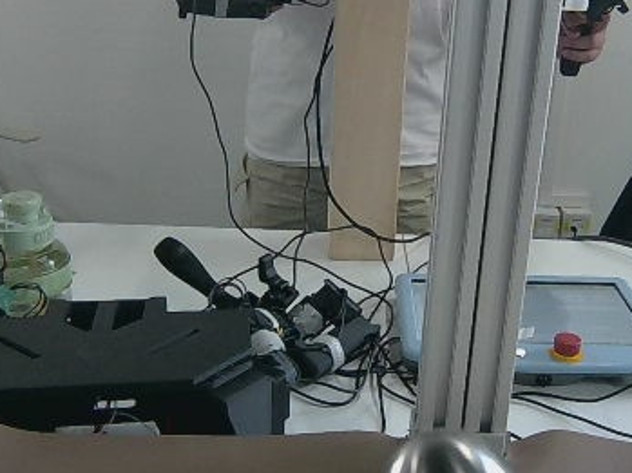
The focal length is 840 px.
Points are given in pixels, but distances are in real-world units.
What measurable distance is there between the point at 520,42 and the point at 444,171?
88 millimetres

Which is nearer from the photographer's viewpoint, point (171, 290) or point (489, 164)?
point (489, 164)

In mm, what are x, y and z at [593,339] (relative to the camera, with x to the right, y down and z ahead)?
(305, 114, 907)

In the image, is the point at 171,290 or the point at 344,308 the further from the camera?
the point at 171,290

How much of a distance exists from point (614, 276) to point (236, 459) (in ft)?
2.42

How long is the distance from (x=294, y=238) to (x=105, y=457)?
0.69 meters

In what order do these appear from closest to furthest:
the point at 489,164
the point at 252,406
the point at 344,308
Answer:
the point at 489,164
the point at 252,406
the point at 344,308

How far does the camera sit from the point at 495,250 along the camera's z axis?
0.52 metres

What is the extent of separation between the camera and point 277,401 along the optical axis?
705 millimetres

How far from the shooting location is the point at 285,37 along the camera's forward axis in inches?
57.79

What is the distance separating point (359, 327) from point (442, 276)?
401 millimetres

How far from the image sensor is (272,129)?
5.048 feet

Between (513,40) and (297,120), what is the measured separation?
1043 millimetres

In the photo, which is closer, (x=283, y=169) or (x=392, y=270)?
(x=392, y=270)

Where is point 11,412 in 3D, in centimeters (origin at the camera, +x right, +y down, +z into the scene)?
(-22.2, 12.9, 64.1)

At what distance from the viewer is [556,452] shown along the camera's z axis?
582 mm

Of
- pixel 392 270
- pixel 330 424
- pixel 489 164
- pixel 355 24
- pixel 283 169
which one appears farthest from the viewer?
pixel 283 169

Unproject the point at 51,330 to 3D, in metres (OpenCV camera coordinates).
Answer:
(-0.216, 0.077, 0.716)

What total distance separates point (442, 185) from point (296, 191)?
1040mm

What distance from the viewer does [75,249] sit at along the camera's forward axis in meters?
1.20

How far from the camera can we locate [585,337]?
2.982 feet

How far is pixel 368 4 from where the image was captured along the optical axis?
105.7 cm

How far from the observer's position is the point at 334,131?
1.12 metres
